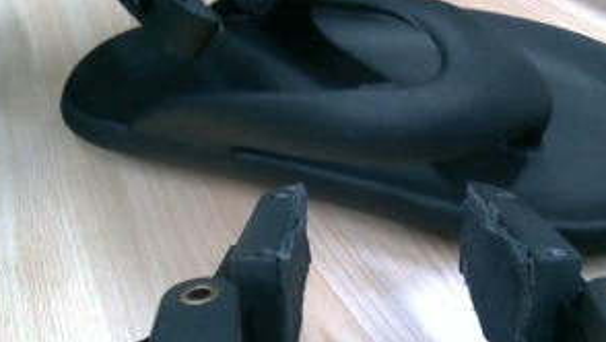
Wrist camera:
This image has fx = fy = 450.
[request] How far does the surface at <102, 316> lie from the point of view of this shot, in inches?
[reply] Roughly 7.4 in from the viewpoint.
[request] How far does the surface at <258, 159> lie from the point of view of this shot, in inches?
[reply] Roughly 7.4 in from the viewpoint.
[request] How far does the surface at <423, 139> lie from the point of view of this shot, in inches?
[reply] Roughly 5.2 in from the viewpoint.
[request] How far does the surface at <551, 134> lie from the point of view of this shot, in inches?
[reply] Roughly 6.4 in from the viewpoint.
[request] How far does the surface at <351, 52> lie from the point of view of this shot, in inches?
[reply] Roughly 7.2 in from the viewpoint.
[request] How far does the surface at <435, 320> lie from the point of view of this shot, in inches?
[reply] Roughly 5.8 in from the viewpoint.
